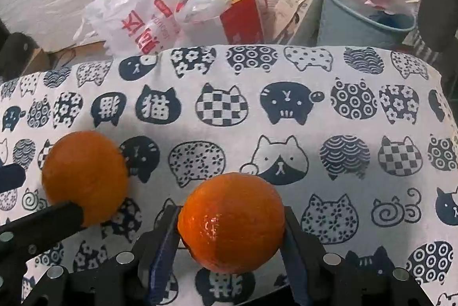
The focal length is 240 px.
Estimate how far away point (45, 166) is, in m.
0.131
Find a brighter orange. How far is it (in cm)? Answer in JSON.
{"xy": [230, 225], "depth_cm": 8.8}
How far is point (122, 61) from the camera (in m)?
0.199
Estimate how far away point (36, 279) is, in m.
0.144
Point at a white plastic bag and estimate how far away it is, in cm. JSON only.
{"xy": [135, 21], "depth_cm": 52.1}
